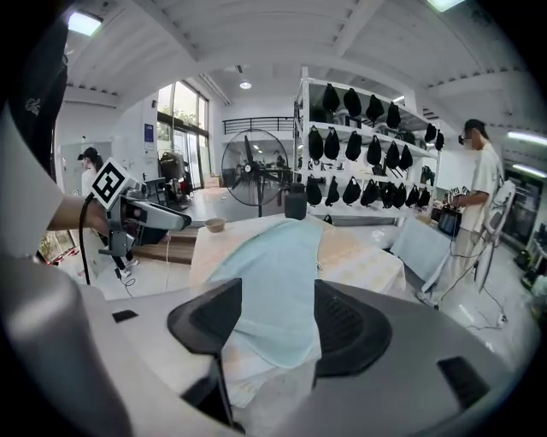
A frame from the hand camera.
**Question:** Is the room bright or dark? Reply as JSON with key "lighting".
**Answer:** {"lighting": "bright"}

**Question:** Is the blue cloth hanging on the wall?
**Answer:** No, the blue cloth is lying on the table.

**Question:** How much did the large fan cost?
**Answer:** Can't tell from the photo.

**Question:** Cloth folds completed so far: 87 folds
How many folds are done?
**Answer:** 87 folds

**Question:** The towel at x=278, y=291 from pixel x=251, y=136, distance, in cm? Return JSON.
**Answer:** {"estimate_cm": 133.4}

